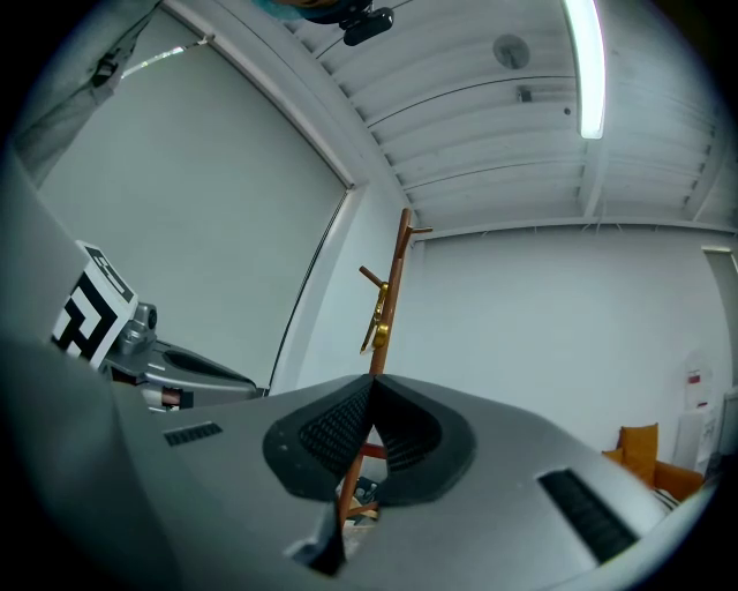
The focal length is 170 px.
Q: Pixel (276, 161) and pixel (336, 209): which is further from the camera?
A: pixel (336, 209)
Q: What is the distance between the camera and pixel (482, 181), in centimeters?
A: 137.3cm
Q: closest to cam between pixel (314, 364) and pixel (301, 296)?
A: pixel (314, 364)
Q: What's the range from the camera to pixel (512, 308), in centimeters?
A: 127.8cm
